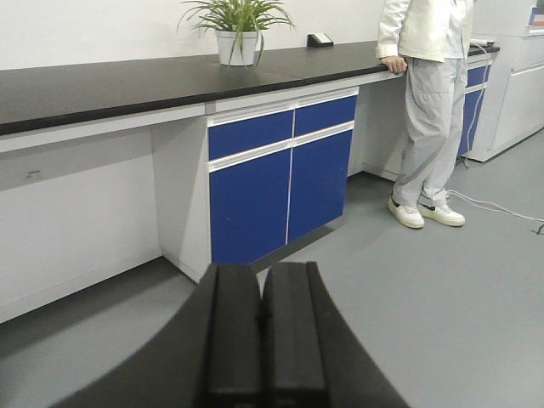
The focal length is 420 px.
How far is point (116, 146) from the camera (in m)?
1.474
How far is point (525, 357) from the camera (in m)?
1.325
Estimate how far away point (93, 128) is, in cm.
100.9
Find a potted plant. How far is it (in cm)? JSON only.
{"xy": [239, 21], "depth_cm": 162.6}
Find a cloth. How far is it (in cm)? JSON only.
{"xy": [435, 84], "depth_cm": 188.6}
